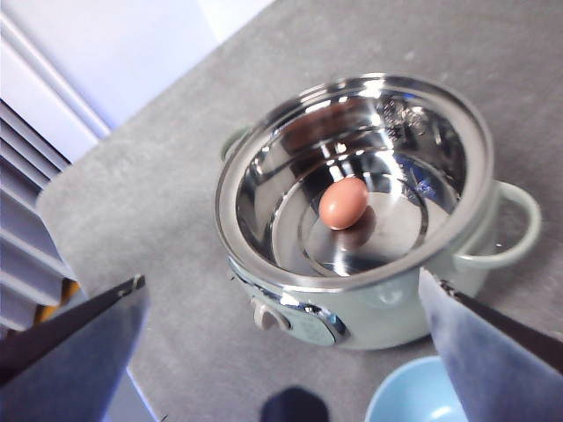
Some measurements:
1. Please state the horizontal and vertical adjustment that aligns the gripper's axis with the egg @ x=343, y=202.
Move the gripper 5 cm to the right and 6 cm down.
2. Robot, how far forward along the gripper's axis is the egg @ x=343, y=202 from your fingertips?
Approximately 24 cm.
